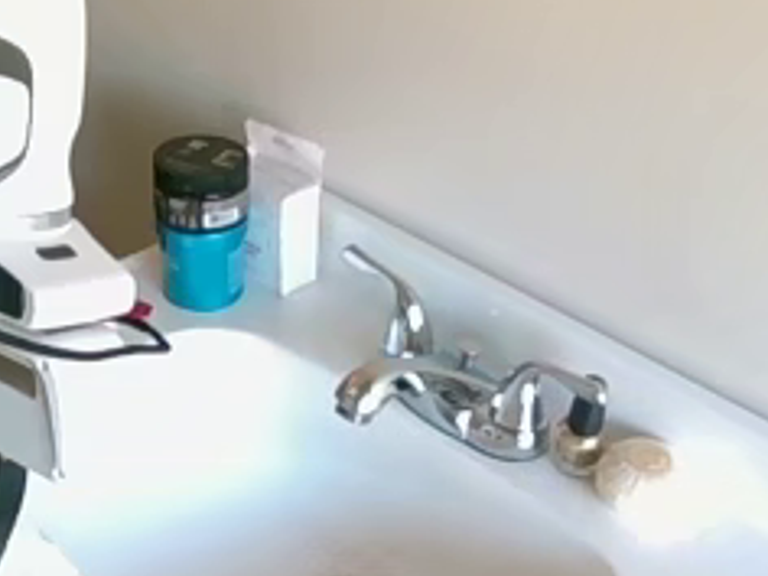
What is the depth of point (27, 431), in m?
0.633
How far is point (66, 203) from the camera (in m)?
0.655
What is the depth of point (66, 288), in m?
0.606
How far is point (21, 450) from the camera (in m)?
0.640
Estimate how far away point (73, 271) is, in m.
0.619
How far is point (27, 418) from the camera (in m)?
0.632
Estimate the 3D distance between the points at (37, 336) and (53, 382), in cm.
2.3
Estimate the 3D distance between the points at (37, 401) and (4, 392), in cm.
2.6
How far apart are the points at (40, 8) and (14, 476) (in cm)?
24.4
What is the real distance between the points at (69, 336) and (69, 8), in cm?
15.7
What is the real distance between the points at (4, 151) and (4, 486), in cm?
19.5
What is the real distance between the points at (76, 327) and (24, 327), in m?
0.025
